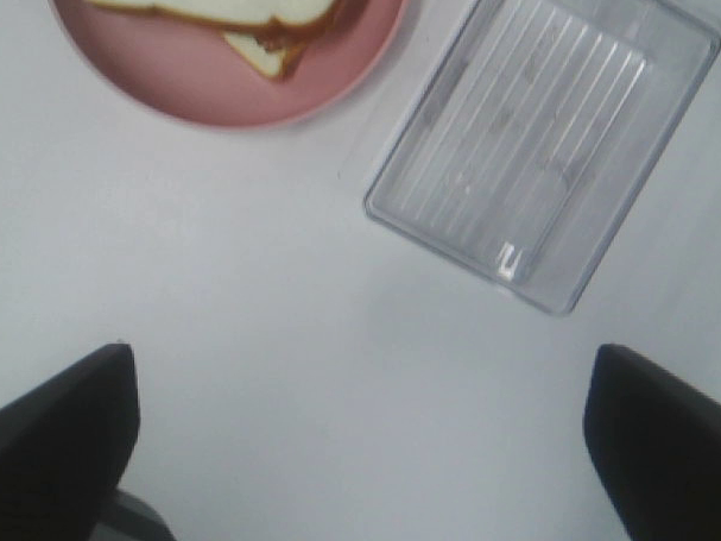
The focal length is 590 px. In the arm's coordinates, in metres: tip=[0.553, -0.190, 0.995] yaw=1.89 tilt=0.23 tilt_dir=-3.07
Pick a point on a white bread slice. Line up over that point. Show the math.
White bread slice: pixel (240, 0)
Spot straight below the gripper: (332, 226)
Offset right in the picture ~ -0.050 m
Offset up in the picture ~ 0.125 m
Picture right, in the arm's axes = (cos(yaw), sin(yaw)) = (cos(1.89), sin(1.89)) = (-0.314, 0.949)
Picture up, in the arm's axes = (-sin(yaw), cos(yaw)) = (-0.949, -0.314)
Move = offset right * picture right + offset up * picture up = -0.050 * (-0.314, 0.949) + 0.125 * (-0.949, -0.314) = (-0.103, -0.087) m
New position = tip + move = (0.553, -0.190) + (-0.103, -0.087) = (0.450, -0.277) m
Distance to move = sqrt((-0.103)**2 + (-0.087)**2) = 0.135 m
Lined up already (within 0.02 m)? 0.135 >= 0.02, so no
